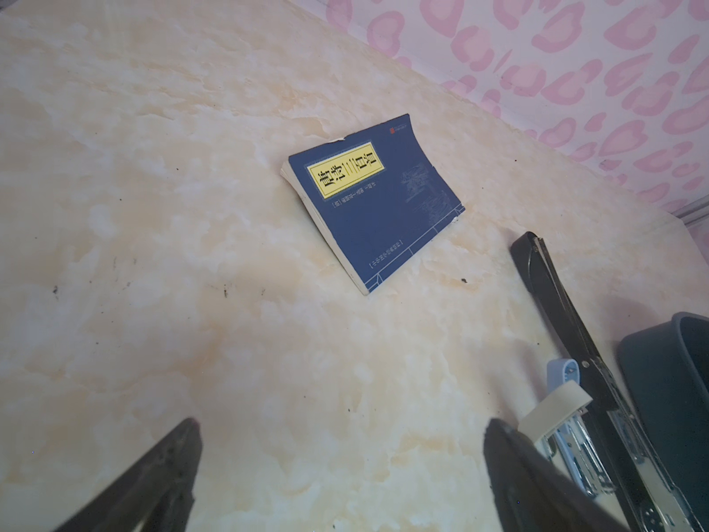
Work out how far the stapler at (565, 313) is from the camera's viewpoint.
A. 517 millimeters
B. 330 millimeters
B. 330 millimeters
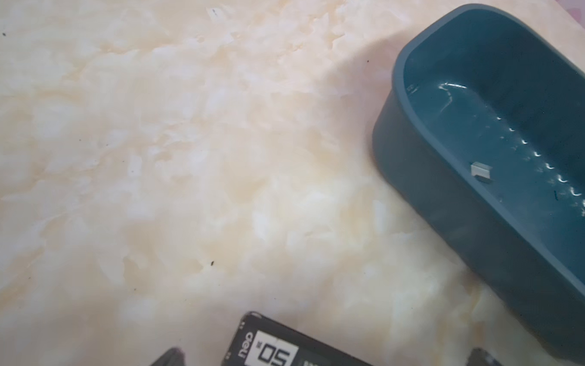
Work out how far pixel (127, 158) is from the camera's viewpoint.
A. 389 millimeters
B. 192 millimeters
B. 192 millimeters
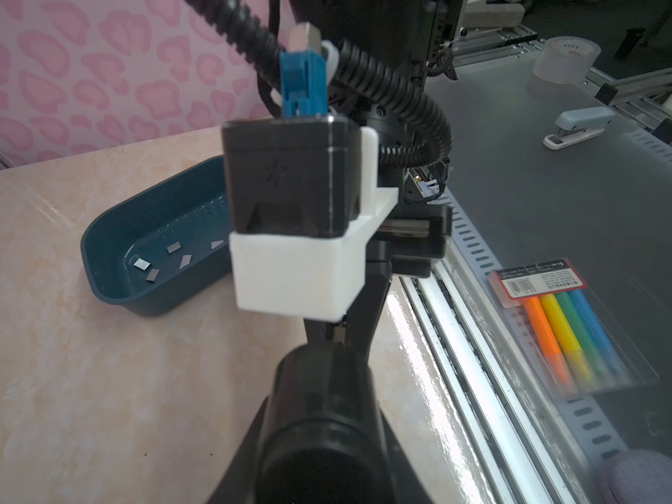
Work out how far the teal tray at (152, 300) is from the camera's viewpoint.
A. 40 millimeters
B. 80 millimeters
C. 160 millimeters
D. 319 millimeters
D. 319 millimeters
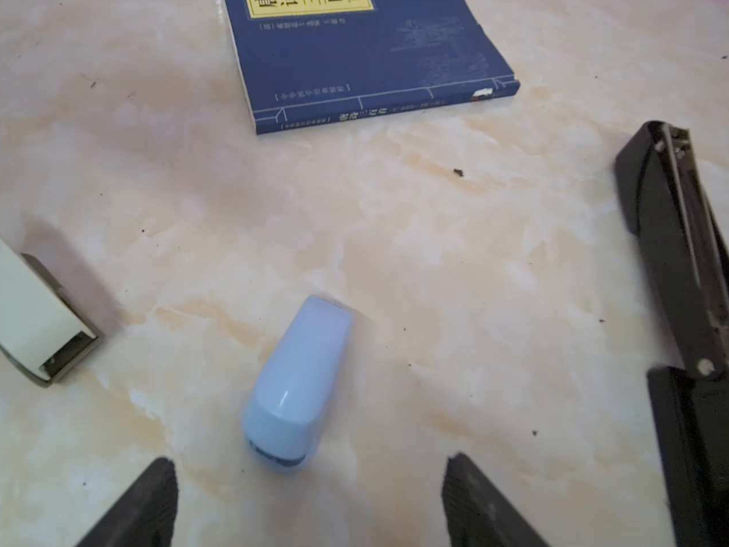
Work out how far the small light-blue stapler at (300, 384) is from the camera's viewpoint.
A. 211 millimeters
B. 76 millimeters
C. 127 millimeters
C. 127 millimeters
